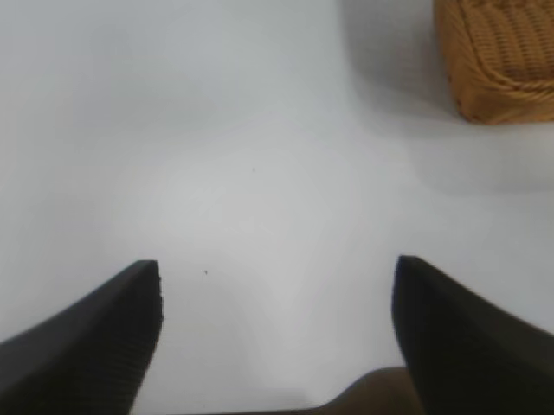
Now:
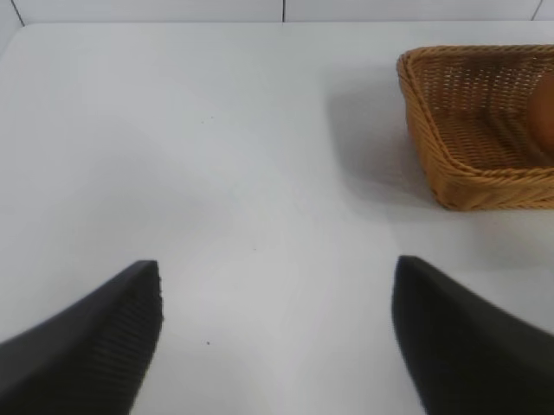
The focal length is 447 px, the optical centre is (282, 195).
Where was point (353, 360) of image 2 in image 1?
[357, 290]
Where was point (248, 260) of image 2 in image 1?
[245, 181]
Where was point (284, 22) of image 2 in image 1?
out of view
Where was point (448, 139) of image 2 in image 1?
[480, 34]
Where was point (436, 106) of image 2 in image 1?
out of view
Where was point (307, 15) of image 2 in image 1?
out of view
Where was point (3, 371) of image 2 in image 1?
on the gripper
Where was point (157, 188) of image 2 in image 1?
[141, 95]
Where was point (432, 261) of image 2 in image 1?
[448, 182]
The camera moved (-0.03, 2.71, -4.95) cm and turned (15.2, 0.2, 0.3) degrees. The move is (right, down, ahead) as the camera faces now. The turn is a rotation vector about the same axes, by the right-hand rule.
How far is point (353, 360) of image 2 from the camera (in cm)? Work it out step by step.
Same point in image 1: (357, 290)
Lens distortion: small
Without the rotation = (357, 290) rotated by (-15.2, -0.2, -0.3) degrees = (364, 424)
Parallax in y = 424 − 360 = 64 px
Pixels from centre = 424 − 195 = 229 px
Depth = (focal length × move down − pixels from centre × move ahead) ÷ parallax = (447 × 2.71 − 229 × (-4.95)) ÷ 64 = (1211.37 − (-1133.55)) ÷ 64 = 2344.92 ÷ 64 = 36.6 cm
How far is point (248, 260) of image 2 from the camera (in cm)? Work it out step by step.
Same point in image 1: (245, 181)
Lens distortion: small
Without the rotation = (245, 181) rotated by (-15.2, -0.2, -0.3) degrees = (243, 302)
Parallax in y = 302 − 260 = 42 px
Pixels from centre = 302 − 195 = 107 px
Depth = (focal length × move down − pixels from centre × move ahead) ÷ parallax = (447 × 2.71 − 107 × (-4.95)) ÷ 42 = (1211.37 − (-529.65)) ÷ 42 = 1741.02 ÷ 42 = 41.5 cm
